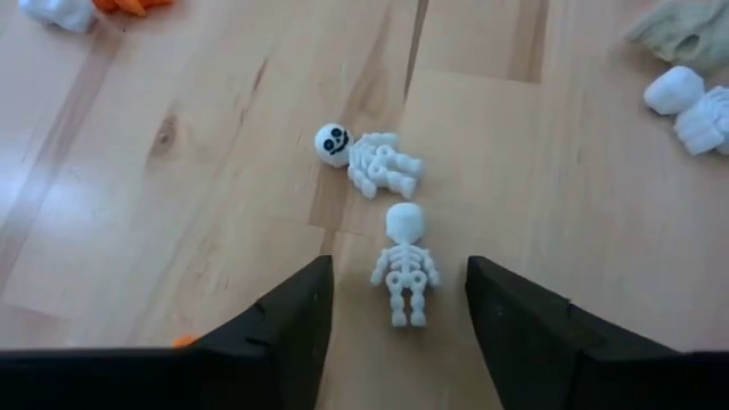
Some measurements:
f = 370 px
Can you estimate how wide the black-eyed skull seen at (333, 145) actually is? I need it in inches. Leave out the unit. 0.4
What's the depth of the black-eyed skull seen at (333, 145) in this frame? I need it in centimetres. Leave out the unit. 11.5
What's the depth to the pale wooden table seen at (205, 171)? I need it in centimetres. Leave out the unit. 12.9
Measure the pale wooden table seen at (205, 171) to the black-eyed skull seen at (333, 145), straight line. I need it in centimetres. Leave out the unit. 4.8
